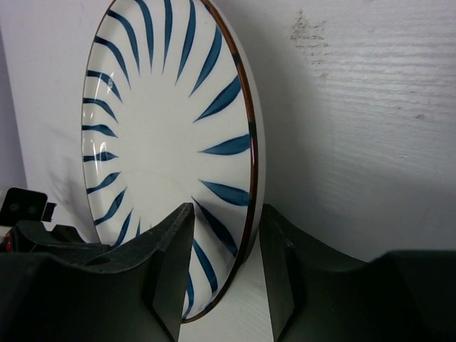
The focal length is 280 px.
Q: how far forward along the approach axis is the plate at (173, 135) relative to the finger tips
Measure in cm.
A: The along-axis distance from the fingertips to the plate at (173, 135) works out to 5.2 cm.
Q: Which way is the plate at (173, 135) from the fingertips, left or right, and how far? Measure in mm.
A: The lateral offset of the plate at (173, 135) from the gripper fingertips is 33 mm left.
